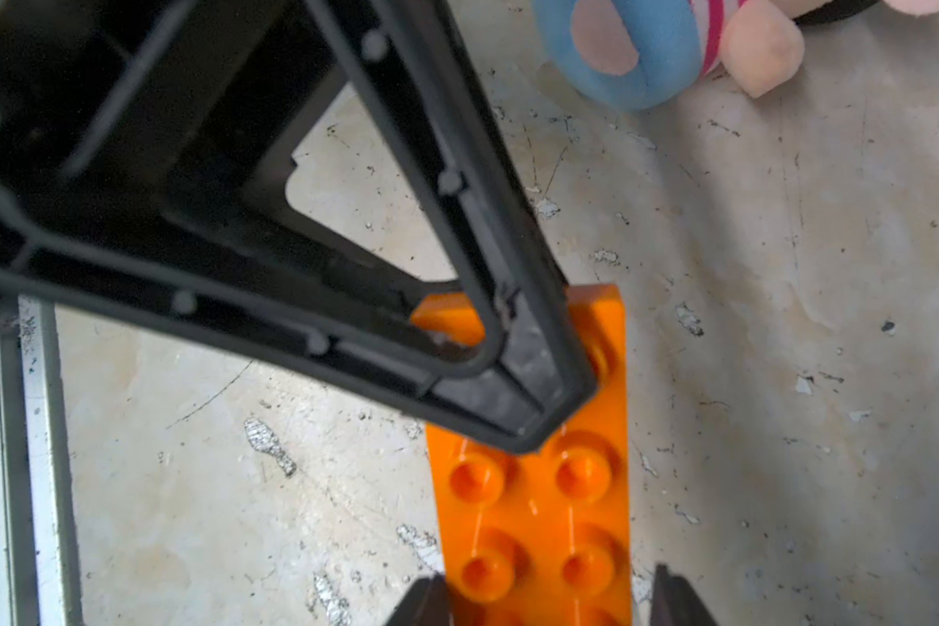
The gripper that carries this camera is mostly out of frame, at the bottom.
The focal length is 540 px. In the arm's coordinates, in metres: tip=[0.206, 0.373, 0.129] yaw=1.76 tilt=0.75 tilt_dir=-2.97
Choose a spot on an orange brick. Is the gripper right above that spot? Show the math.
Orange brick: at (537, 524)
Where the gripper would land: (532, 609)
Gap right in the picture ≈ 0.000 m
Gap up in the picture ≈ 0.015 m
Picture right, in the arm's axes = (cos(yaw), sin(yaw)) = (cos(1.76), sin(1.76)) = (-0.188, 0.982)
Picture up, in the arm's axes = (-sin(yaw), cos(yaw)) = (-0.982, -0.188)
Move = gap right × picture right + gap up × picture up = 0.000 × (-0.188, 0.982) + 0.015 × (-0.982, -0.188) = (-0.015, -0.003) m
Target = tip + move = (0.206, 0.373) + (-0.015, -0.003) = (0.191, 0.370) m
Distance to move = √((-0.015)² + (-0.003)²) = 0.015 m
Lined up (within 0.02 m)? 0.015 < 0.02, so yes
